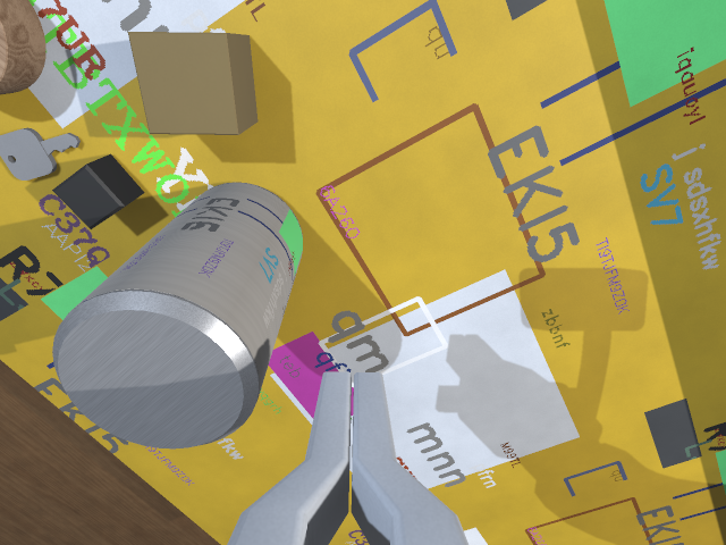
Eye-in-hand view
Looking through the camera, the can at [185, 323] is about 13 cm away.
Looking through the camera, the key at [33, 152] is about 22 cm away.
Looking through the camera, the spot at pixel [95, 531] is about 145 cm away.
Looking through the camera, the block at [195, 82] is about 17 cm away.
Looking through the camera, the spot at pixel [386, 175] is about 23 cm away.
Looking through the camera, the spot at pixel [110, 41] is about 20 cm away.
